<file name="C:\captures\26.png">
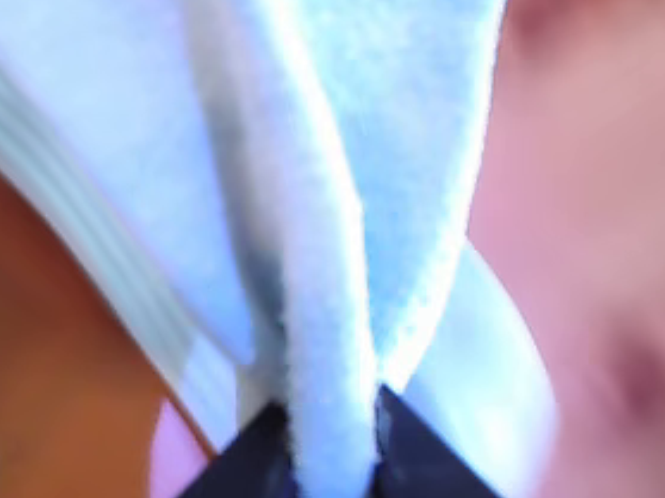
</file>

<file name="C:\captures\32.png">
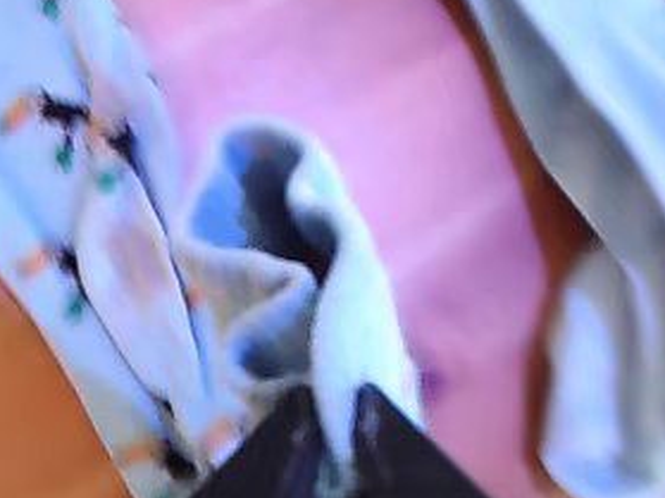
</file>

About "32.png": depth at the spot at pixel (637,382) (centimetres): 34.3
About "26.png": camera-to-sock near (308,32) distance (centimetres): 14.9
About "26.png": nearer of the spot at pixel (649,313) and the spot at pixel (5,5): spot at pixel (5,5)
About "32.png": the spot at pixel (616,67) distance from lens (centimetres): 34.8
